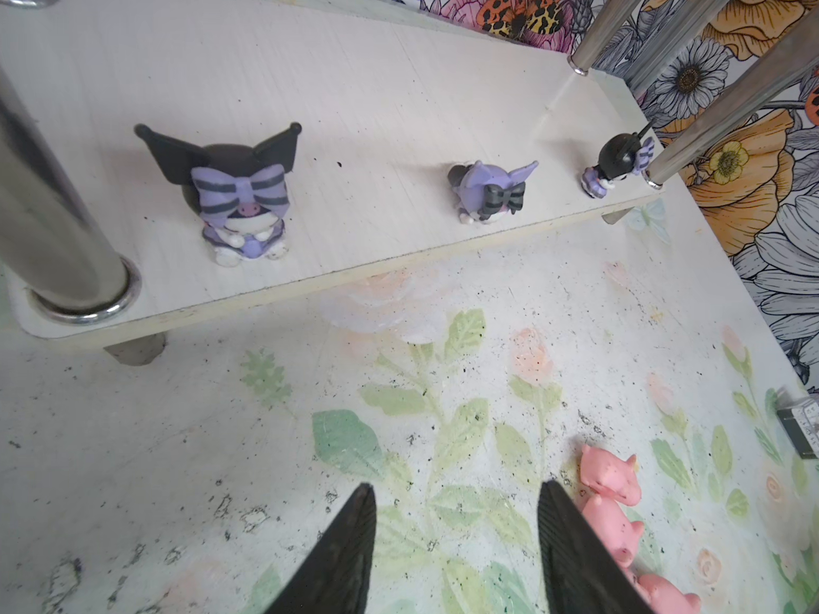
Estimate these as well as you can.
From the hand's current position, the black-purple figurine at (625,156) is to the right.
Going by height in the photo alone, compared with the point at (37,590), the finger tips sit higher.
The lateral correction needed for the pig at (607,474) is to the right.
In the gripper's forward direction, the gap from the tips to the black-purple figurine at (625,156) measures 24 centimetres.
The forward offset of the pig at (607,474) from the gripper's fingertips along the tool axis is 12 centimetres.
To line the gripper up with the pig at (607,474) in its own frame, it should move 11 centimetres right and 13 centimetres down.
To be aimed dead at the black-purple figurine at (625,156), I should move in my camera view up.
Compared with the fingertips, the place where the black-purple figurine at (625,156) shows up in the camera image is higher.
